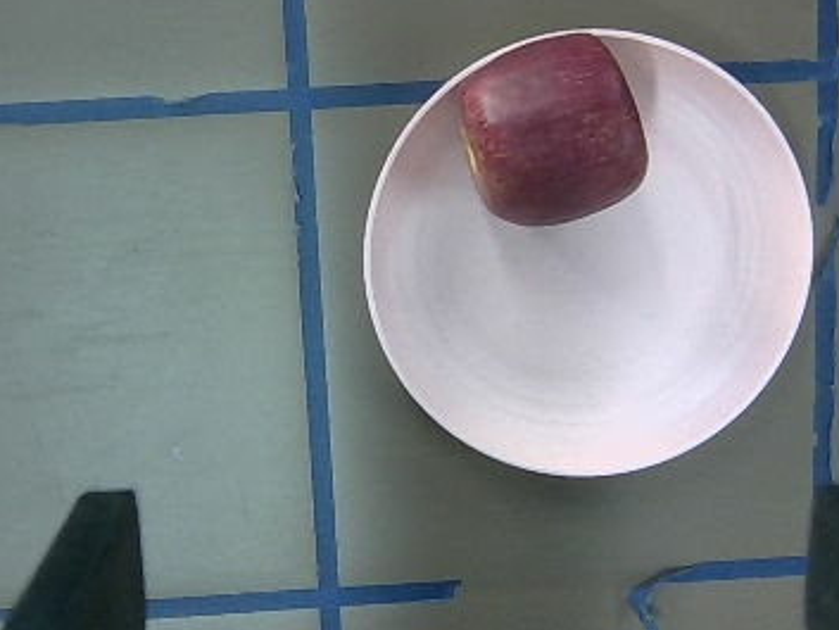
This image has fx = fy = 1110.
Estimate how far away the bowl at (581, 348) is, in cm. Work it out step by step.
Physical span ≈ 19.6 cm
Edges: (364, 253), (811, 253)
Span in the image = 811 - 364 = 447 px
Depth = focal length × physical span / span in the image = 1110 × 19.6 / 447 = 48.7 cm
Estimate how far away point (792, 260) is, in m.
0.49
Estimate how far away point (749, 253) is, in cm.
50.3
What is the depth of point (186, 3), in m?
0.49
